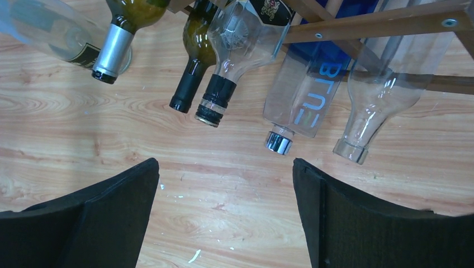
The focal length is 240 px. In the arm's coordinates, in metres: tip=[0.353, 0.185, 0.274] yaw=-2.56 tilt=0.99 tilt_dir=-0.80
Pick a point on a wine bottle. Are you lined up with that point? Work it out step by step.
Wine bottle: pixel (135, 13)
Where the gripper would land, going straight down: (274, 159)
Offset right in the image ~ -0.140 m
Offset up in the image ~ 0.172 m
Image right, in the arm's axes = (cos(yaw), sin(yaw)) = (cos(-2.56), sin(-2.56)) = (-0.836, -0.549)
Image up, in the arm's axes = (-sin(yaw), cos(yaw)) = (0.549, -0.836)
Move = offset right * image right + offset up * image up = -0.140 * (-0.836, -0.549) + 0.172 * (0.549, -0.836) = (0.211, -0.067) m
New position = tip + move = (0.353, 0.185) + (0.211, -0.067) = (0.564, 0.118) m
Length of the move = sqrt(0.211**2 + (-0.067)**2) = 0.221 m
Lined up (within 0.02 m)? 0.221 >= 0.02, so no
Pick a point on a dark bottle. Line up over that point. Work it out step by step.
Dark bottle: pixel (199, 50)
Where the gripper would land, going straight down: (274, 159)
Offset right in the image ~ -0.086 m
Offset up in the image ~ 0.148 m
Image right, in the arm's axes = (cos(yaw), sin(yaw)) = (cos(-2.56), sin(-2.56)) = (-0.836, -0.549)
Image up, in the arm's axes = (-sin(yaw), cos(yaw)) = (0.549, -0.836)
Move = offset right * image right + offset up * image up = -0.086 * (-0.836, -0.549) + 0.148 * (0.549, -0.836) = (0.153, -0.077) m
New position = tip + move = (0.353, 0.185) + (0.153, -0.077) = (0.506, 0.108) m
Length of the move = sqrt(0.153**2 + (-0.077)**2) = 0.171 m
Lined up before moving (within 0.02 m)? 0.171 >= 0.02, so no
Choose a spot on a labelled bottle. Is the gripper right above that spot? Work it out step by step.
Labelled bottle: pixel (43, 22)
Where the gripper would land, going straight down: (274, 159)
Offset right in the image ~ -0.282 m
Offset up in the image ~ 0.181 m
Image right, in the arm's axes = (cos(yaw), sin(yaw)) = (cos(-2.56), sin(-2.56)) = (-0.836, -0.549)
Image up, in the arm's axes = (-sin(yaw), cos(yaw)) = (0.549, -0.836)
Move = offset right * image right + offset up * image up = -0.282 * (-0.836, -0.549) + 0.181 * (0.549, -0.836) = (0.335, 0.004) m
New position = tip + move = (0.353, 0.185) + (0.335, 0.004) = (0.688, 0.189) m
Length of the move = sqrt(0.335**2 + 0.004**2) = 0.335 m
Lined up (within 0.02 m)? 0.335 >= 0.02, so no
